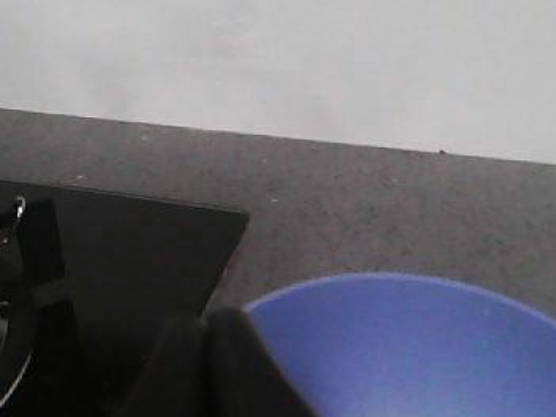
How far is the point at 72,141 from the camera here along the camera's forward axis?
547 millimetres

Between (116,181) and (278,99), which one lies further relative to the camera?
(278,99)

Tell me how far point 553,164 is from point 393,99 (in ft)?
0.362

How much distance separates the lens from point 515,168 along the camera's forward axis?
1.661 feet

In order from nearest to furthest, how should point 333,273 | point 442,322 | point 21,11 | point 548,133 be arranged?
point 442,322, point 333,273, point 548,133, point 21,11

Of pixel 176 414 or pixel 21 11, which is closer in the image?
pixel 176 414

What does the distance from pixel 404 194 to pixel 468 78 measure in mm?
89

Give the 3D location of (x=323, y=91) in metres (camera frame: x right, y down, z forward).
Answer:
(0.032, -0.081, 0.534)

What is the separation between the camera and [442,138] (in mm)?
533

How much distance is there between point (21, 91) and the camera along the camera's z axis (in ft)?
1.934

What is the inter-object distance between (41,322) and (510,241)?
25.5cm

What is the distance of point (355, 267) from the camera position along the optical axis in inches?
16.75

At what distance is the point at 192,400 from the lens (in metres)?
0.088

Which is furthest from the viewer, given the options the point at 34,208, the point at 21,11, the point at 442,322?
the point at 21,11

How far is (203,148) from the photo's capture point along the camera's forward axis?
53.8 centimetres

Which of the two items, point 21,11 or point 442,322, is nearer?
point 442,322

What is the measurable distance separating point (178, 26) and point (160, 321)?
23.5 centimetres

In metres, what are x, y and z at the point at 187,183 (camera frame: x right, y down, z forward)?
(-0.058, -0.016, 0.498)

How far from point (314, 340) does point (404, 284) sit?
0.041 meters

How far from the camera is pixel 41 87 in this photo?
58.4 centimetres

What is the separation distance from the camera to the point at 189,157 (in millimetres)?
525

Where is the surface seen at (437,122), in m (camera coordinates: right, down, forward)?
(0.106, -0.058, 0.528)
